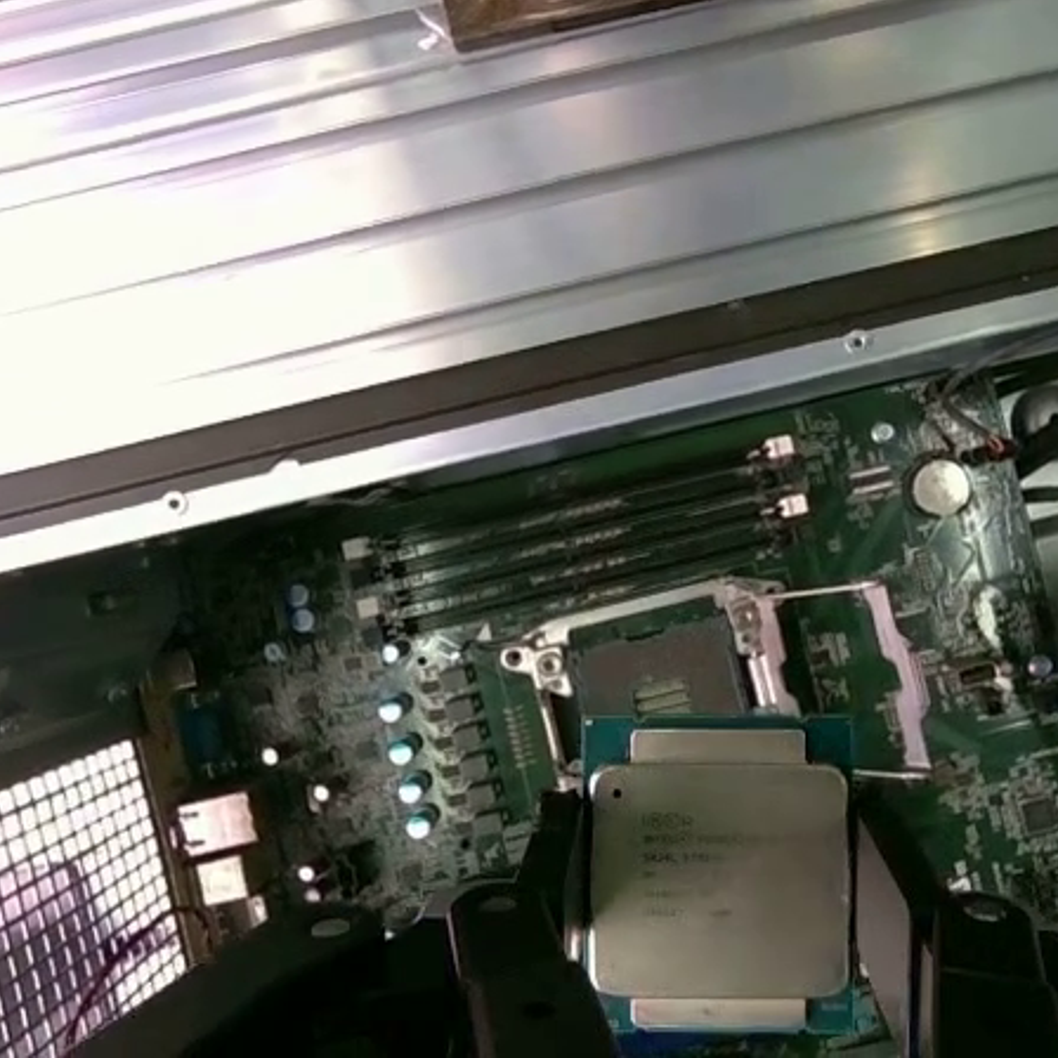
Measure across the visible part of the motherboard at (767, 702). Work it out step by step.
Actual size ≈ 28.1 cm
Endpoints: (273, 803), (1053, 645)
Size in pixels = √((1053 - 273)² + (803 - 645)²) = 796 px
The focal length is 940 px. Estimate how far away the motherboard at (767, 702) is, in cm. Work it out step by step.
Depth = focal length · actual size / size in pixels = 940 · 28.1 / 796 = 33.2 cm
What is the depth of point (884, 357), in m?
0.186
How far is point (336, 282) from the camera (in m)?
0.358
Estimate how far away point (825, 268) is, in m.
0.360
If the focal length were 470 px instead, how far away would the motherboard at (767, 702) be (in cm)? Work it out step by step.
Depth = focal length · actual size / size in pixels = 470 · 28.1 / 796 = 16.6 cm
